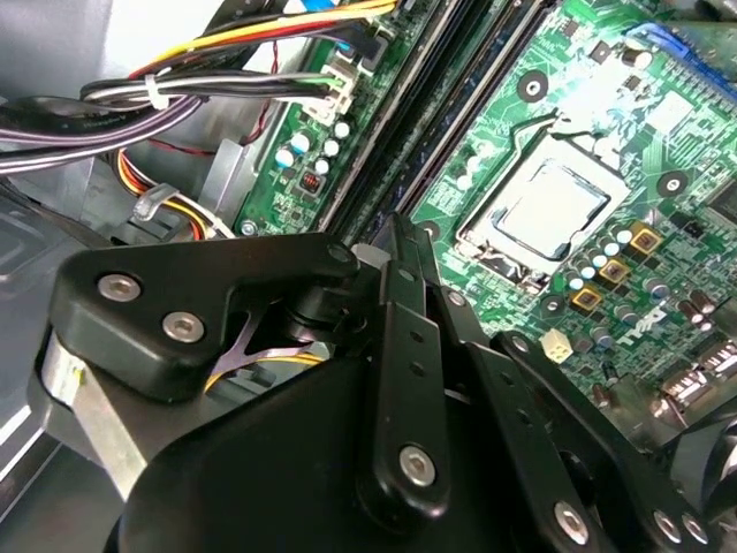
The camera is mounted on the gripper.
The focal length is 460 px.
Query: Checking: how far is the point at column 179, row 396 from my camera right now?
Result: 7.3 cm
Query: Next: depth of the point at column 697, row 222 minus depth of the point at column 123, row 141.
Result: 5.2 cm
Query: What's the as-the-crow-flies distance from the point at column 127, row 25 to the point at column 89, row 389?
Result: 18.9 cm
Query: what's the real distance the point at column 179, row 396 to the point at column 697, row 222
Result: 22.2 cm
Query: Find how much deeper the point at column 127, row 25 is than the point at column 89, row 389 in this image.
Result: 12.6 cm
Query: camera to the point at column 455, row 251 distance pls
Result: 21.6 cm
